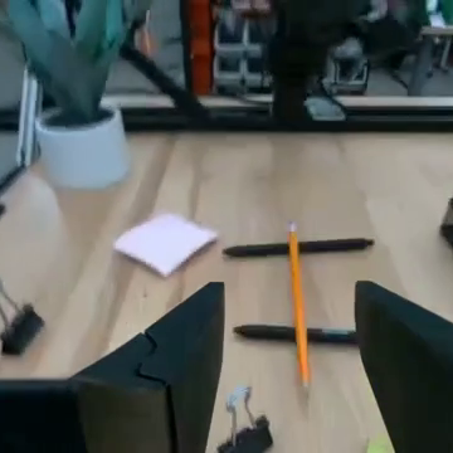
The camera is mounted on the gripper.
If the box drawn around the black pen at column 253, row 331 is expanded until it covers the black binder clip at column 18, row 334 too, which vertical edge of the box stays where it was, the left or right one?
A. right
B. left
A
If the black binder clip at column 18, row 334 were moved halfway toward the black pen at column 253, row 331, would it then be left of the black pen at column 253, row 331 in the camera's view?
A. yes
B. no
A
